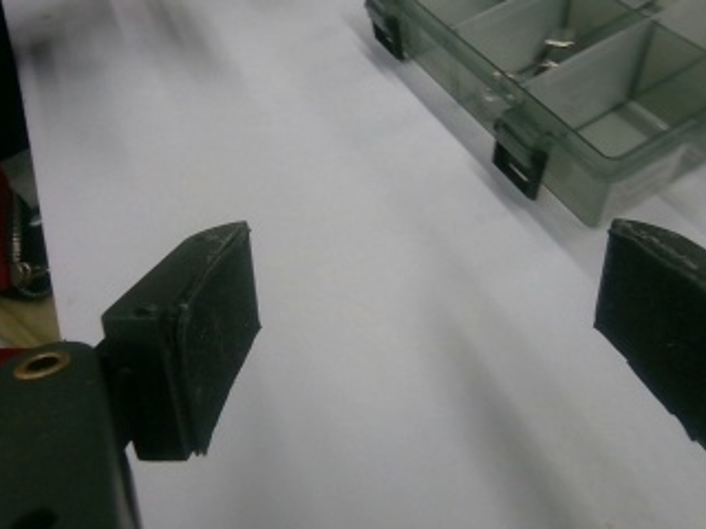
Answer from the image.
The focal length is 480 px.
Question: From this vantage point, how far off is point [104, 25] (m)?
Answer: It's about 0.355 m away.

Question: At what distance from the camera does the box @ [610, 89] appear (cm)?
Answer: Approximately 19.8 cm.

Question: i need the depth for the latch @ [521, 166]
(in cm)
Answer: 18.7 cm, roughly.

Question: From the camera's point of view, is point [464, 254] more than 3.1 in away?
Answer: yes

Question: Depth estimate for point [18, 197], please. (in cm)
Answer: It's 30.1 cm away.

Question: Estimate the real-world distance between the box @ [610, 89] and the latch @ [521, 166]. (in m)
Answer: Best guess: 0.058 m.

